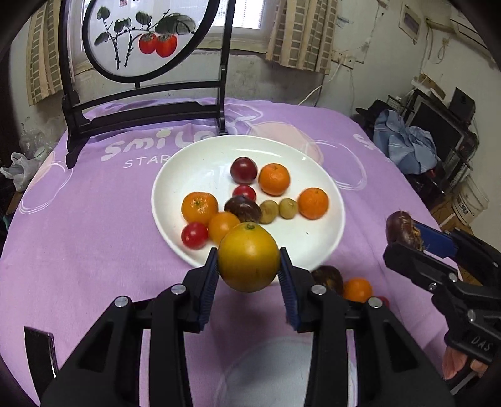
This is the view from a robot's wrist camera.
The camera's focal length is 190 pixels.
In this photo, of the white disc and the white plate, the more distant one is the white plate.
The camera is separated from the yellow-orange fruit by 0.10 m.
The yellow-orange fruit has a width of 0.04 m.
